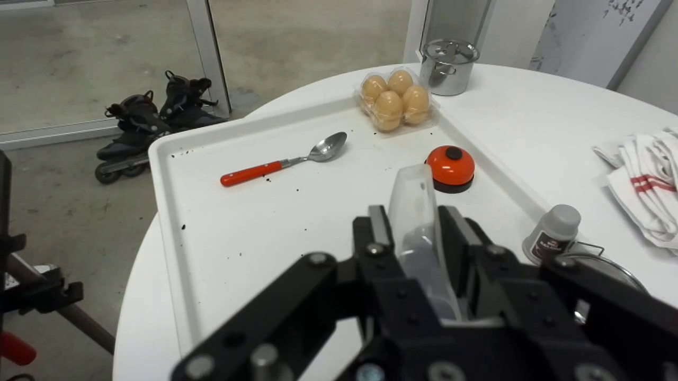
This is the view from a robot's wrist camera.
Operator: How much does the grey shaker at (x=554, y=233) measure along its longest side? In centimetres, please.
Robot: 7.4
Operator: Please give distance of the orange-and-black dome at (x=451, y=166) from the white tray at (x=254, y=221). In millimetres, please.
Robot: 264
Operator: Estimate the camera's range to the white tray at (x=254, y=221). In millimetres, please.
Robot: 499
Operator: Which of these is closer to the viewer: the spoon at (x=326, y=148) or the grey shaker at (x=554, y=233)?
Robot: grey shaker
